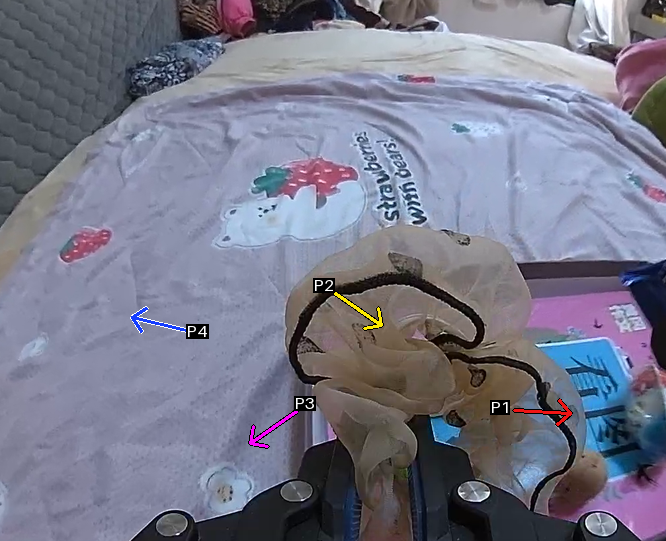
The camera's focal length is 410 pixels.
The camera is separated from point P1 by 9.8 cm.
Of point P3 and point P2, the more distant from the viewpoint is point P3.
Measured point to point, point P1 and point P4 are 32.6 cm apart.
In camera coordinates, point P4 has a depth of 31.8 cm.
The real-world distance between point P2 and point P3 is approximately 18.5 cm.
